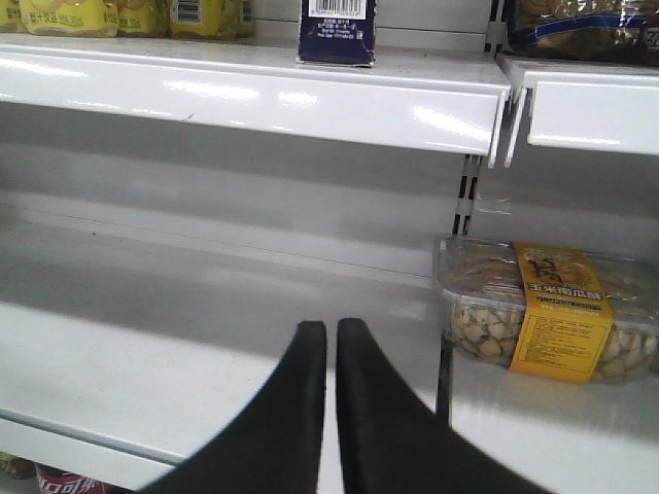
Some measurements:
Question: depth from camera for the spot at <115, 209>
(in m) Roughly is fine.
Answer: approximately 0.76 m

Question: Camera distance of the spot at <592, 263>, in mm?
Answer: approximately 556 mm

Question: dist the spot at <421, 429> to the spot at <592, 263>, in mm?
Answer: approximately 555 mm

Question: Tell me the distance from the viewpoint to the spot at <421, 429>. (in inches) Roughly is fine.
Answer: approximately 3 in

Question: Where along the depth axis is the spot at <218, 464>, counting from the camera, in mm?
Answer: approximately 64 mm

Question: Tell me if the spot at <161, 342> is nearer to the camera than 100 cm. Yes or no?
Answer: yes

